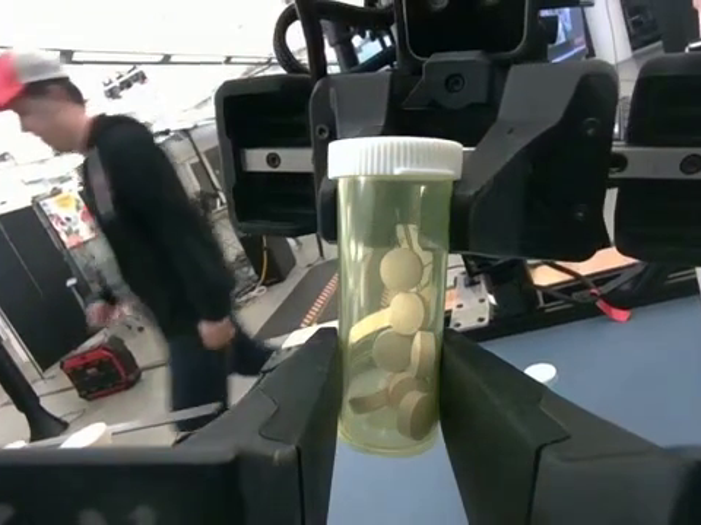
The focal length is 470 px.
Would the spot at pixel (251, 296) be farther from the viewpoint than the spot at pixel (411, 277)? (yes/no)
yes
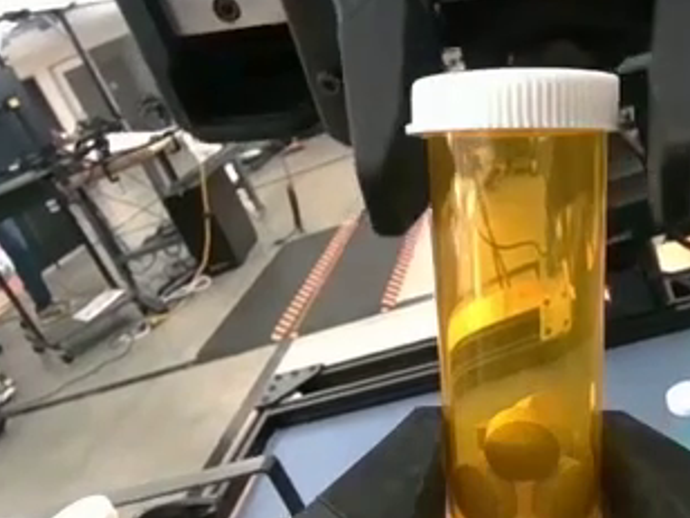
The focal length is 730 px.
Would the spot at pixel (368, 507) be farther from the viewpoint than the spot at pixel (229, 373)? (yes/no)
no
